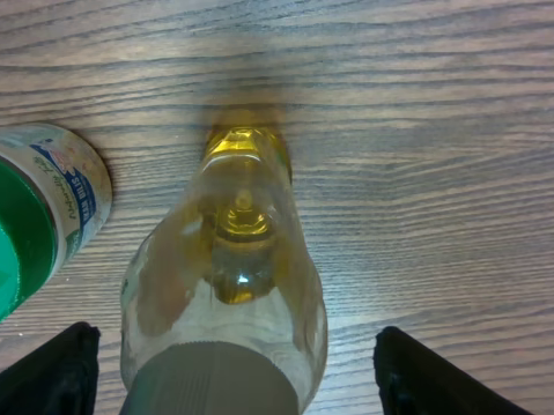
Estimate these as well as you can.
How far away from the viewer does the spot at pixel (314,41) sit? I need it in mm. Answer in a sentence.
The depth of the spot at pixel (314,41) is 174 mm.

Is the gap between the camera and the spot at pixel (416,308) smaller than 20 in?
yes

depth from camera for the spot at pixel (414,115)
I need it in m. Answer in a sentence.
Looking through the camera, the spot at pixel (414,115) is about 0.187 m away.

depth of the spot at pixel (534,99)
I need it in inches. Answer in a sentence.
The z-distance from the camera to the spot at pixel (534,99) is 7.4 in.

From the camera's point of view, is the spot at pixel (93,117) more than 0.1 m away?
yes

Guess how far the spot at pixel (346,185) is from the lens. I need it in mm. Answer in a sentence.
The spot at pixel (346,185) lies at roughly 198 mm from the camera.

